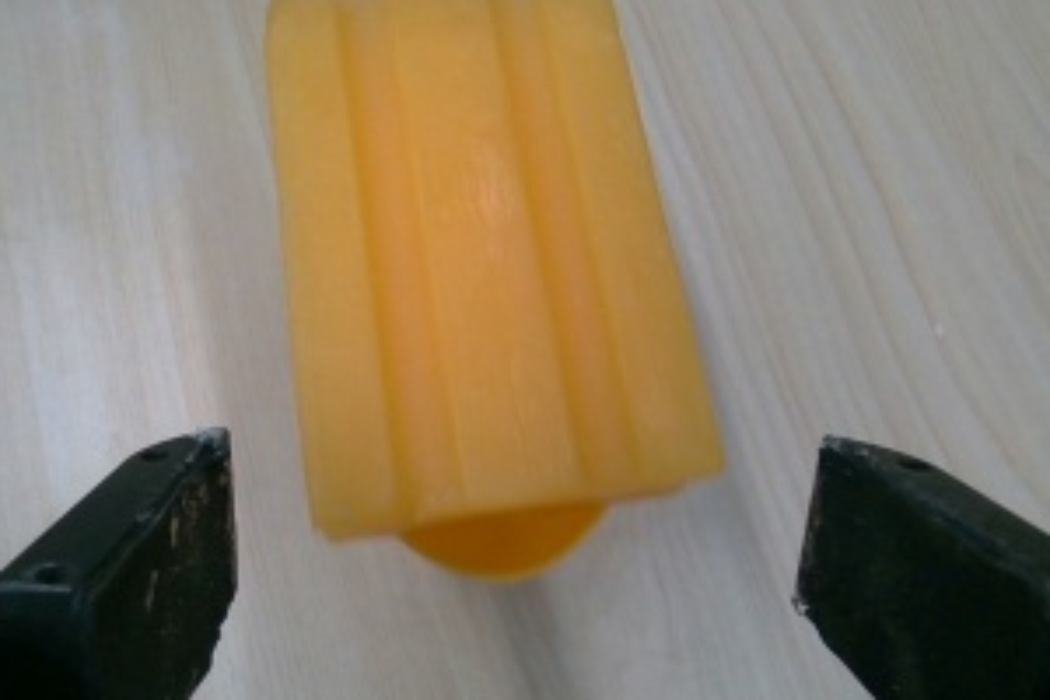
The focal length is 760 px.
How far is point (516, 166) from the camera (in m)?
0.14
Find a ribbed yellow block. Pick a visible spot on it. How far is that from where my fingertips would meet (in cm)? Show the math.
Where the fingertips would meet: pixel (503, 460), depth ≈ 11.2 cm
Ribbed yellow block: pixel (502, 390), depth ≈ 12.9 cm
Ahead = object depth - fingertip depth = 12.9 - 11.2 = 1.7 cm
Right of the fingertips ≈ 0.1 cm
Down from the fingertips ≈ -1.1 cm
Distance = sqrt(ahead^2 + right^2 + down^2) = sqrt(1.7^2 + 0.1^2 + (-1.1)^2) = 2.0 cm
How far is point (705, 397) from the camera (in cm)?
13.4
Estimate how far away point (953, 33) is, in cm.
25.8
